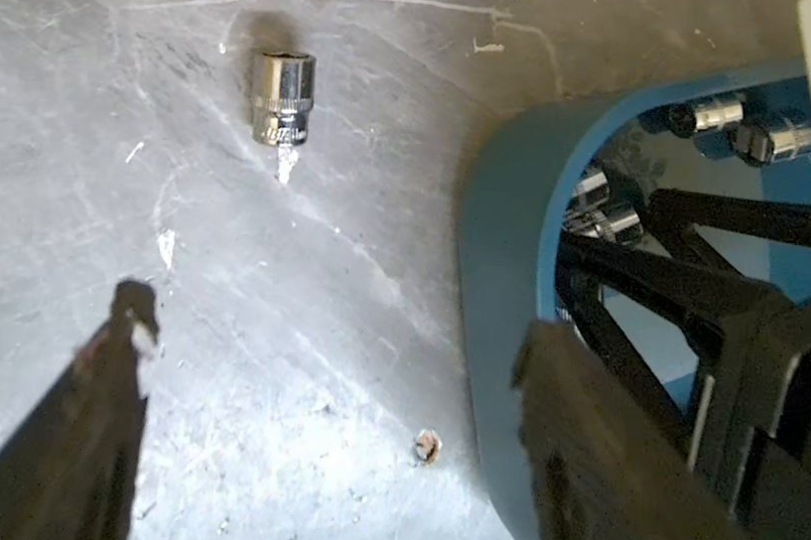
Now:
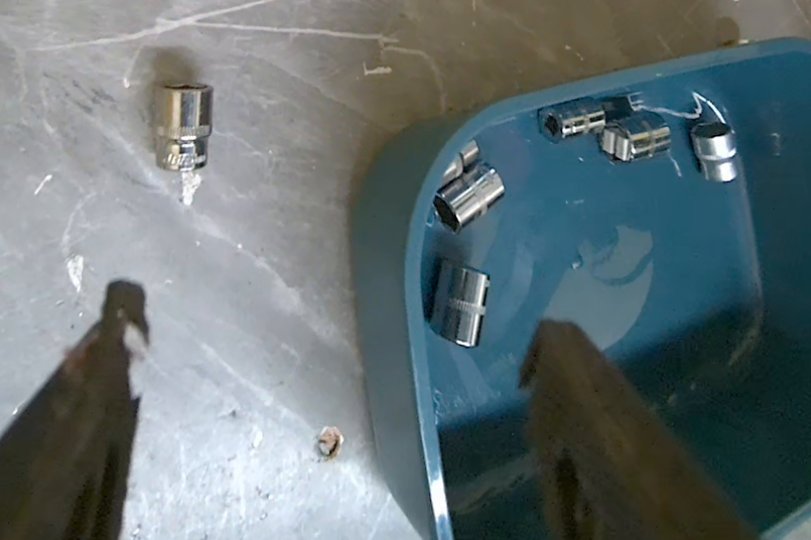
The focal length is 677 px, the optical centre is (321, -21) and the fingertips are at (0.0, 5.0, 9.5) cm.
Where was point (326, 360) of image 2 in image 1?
[426, 358]
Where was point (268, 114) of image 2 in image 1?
[370, 89]
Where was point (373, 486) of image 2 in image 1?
[472, 496]
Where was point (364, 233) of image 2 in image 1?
[470, 224]
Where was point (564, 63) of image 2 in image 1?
[694, 50]
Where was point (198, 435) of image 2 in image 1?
[290, 429]
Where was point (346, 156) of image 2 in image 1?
[452, 140]
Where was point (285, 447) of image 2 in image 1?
[380, 449]
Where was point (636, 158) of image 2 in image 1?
[775, 159]
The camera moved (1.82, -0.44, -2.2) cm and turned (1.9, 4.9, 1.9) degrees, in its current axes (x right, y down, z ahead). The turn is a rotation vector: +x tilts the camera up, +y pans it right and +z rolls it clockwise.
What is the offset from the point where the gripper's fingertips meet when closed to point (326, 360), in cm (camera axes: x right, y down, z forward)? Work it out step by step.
In image 1: (426, 358)
Lens distortion: small
Without the rotation = (426, 358) rotated by (-1.9, -4.9, -1.9) degrees = (382, 381)
Shift in x = 382 - 326 = 56 px
Pixels from centre = 382 - 321 = 61 px
Depth = (focal length * move right - pixels from centre * move ahead) / shift = (677 * 1.82 - 61 * (-2.2)) / 56 = (1232.14 - (-134.2)) / 56 = 1366.34 / 56 = 24.4 cm
Right of the camera ≈ 0.2 cm
Down from the camera ≈ 12.9 cm
Offset = (right, down, depth) - fingertips = (0.2, 12.9, 24.4) - (0.0, 5.0, 9.5) = (0.2, 7.9, 14.9) cm
Between the fingers? no
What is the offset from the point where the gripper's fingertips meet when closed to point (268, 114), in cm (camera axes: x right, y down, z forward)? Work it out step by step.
In image 1: (370, 89)
Lens distortion: small
Without the rotation = (370, 89) rotated by (-1.9, -4.9, -1.9) degrees = (316, 111)
Shift in x = 316 - 268 = 48 px
Pixels from centre = 316 - 321 = -5 px
Depth = (focal length * move right - pixels from centre * move ahead) / shift = (677 * 1.82 - (-5) * (-2.2)) / 48 = (1232.14 - 11) / 48 = 1221.14 / 48 = 25.4 cm
Right of the camera ≈ -2.0 cm
Down from the camera ≈ 4.8 cm
Offset = (right, down, depth) - fingertips = (-2.0, 4.8, 25.4) - (0.0, 5.0, 9.5) = (-2.0, -0.2, 15.9) cm
Between the fingers? no
